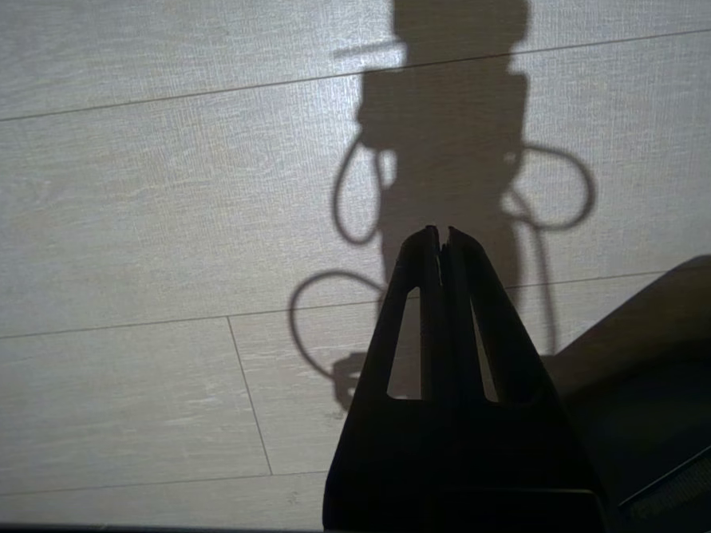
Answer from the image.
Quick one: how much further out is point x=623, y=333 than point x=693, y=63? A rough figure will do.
about 3in
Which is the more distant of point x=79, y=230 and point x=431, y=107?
point x=79, y=230
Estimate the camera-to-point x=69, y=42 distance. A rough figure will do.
about 16in
